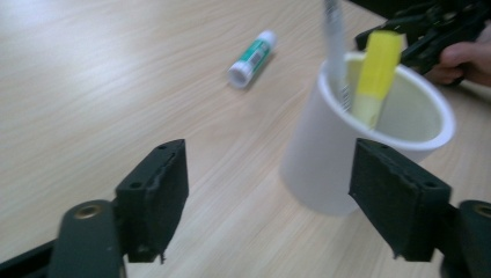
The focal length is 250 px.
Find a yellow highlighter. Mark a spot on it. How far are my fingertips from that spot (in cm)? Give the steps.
Where the fingertips would meet: pixel (267, 155), depth ≈ 11.4 cm
Yellow highlighter: pixel (382, 57), depth ≈ 16.3 cm
Ahead = object depth − fingertip depth = 16.3 − 11.4 = 4.9 cm
Right of the fingertips ≈ 8.0 cm
Down from the fingertips ≈ -6.1 cm
Total distance = √(ahead² + right² + down²) = √(4.9² + 8.0² + (-6.1)²) = 11.2 cm
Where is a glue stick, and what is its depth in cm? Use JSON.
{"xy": [242, 71], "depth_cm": 26.5}
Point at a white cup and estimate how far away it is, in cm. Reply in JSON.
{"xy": [415, 130], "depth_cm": 17.8}
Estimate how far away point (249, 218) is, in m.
0.19
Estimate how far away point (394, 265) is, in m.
0.19
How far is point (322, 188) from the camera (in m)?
0.18
